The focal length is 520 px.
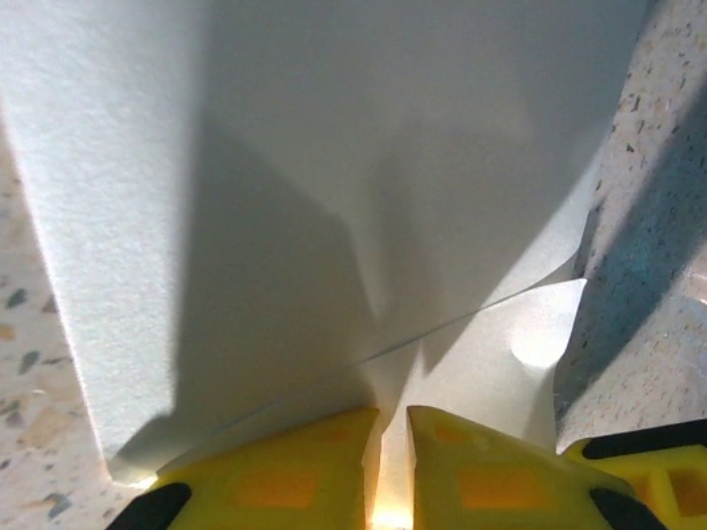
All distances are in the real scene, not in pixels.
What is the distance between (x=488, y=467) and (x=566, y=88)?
6.3 centimetres

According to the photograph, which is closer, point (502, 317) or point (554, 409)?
point (502, 317)

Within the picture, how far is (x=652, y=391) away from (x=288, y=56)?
20.2 centimetres

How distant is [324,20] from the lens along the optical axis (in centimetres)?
5.6

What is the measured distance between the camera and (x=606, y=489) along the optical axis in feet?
0.207

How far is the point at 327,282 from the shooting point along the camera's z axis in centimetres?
7.3

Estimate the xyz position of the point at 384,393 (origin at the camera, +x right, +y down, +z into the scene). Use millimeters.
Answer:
(6, 22, 91)

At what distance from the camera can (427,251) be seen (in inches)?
3.25

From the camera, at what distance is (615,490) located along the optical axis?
63mm

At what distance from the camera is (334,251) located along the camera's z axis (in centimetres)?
7.1

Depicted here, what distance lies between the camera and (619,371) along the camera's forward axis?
0.541 ft

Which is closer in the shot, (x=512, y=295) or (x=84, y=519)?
(x=84, y=519)

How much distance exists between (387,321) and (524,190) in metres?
0.035

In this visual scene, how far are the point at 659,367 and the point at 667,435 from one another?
0.278ft

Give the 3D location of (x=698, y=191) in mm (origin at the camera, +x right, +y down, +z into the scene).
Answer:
(101, -21, 145)

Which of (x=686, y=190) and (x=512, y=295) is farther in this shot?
(x=686, y=190)

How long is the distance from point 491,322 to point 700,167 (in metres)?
0.089

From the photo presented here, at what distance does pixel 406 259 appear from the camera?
0.080 meters

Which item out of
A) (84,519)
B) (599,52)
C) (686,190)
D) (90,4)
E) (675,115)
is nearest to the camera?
(90,4)

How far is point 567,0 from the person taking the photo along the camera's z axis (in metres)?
0.078

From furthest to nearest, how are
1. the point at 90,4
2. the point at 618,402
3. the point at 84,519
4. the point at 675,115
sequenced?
the point at 618,402 > the point at 675,115 > the point at 84,519 > the point at 90,4

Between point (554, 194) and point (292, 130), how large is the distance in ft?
0.195

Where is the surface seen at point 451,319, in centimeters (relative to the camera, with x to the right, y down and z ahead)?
(1.8, 1.0, 9.4)
